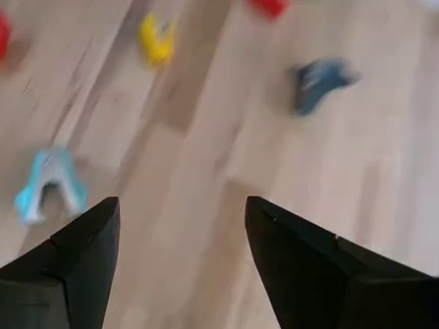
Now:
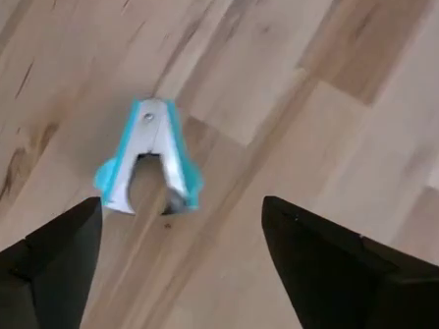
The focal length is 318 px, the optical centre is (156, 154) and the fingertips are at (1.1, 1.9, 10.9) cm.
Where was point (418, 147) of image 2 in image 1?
[219, 155]
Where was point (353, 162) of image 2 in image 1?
[183, 169]
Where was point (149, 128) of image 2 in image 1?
[50, 167]
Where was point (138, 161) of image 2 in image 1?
[45, 189]
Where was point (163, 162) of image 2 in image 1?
[62, 187]
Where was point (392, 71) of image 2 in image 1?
[195, 112]
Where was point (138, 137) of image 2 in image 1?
[43, 173]
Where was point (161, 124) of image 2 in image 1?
[58, 163]
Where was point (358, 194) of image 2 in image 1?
[190, 190]
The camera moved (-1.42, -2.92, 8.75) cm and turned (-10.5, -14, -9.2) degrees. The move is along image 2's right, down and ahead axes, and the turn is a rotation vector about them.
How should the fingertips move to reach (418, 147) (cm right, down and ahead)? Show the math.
Same point in image 1: (219, 155)
Lens distortion: small
Without the rotation = (219, 155) rotated by (10.5, 14, 9.2) degrees = (311, 112)
Parallax in x = 311 - 418 = -107 px
Pixels from centre = 311 - 156 = 155 px
Depth = (focal length * move right - pixels from centre * move ahead) / parallax = (318 * (-1.42) - 155 * 8.75) / (-107) = (-451.56 - 1356.25) / (-107) = -1807.81 / (-107) = 16.9 cm
Right of the camera: about 14.1 cm
Down from the camera: about -0.3 cm
From the fingertips = (right, down, depth) - fingertips = (14.1, -0.3, 16.9) - (1.1, 1.9, 10.9) = (13.0, -2.2, 6.0) cm
Between the fingers? no
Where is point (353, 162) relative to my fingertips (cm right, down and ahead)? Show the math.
Same point in image 1: (183, 169)
Lens distortion: small
Without the rotation = (183, 169) rotated by (10.5, 14, 9.2) degrees = (267, 121)
Parallax in x = 267 - 353 = -86 px
Pixels from centre = 267 - 156 = 111 px
Depth = (focal length * move right - pixels from centre * move ahead) / parallax = (318 * (-1.42) - 111 * 8.75) / (-86) = (-451.56 - 971.25) / (-86) = -1422.81 / (-86) = 16.5 cm
Right of the camera = (x - centre x) * depth / focal length = (353 - 156) * 16.5 / 318 = 10.2 cm
Down from the camera = (y - centre y) * depth / focal length = (162 - 154) * 16.5 / 318 = 0.4 cm
From the fingertips = (right, down, depth) - fingertips = (10.2, 0.4, 16.5) - (1.1, 1.9, 10.9) = (9.1, -1.5, 5.6) cm
Between the fingers? no
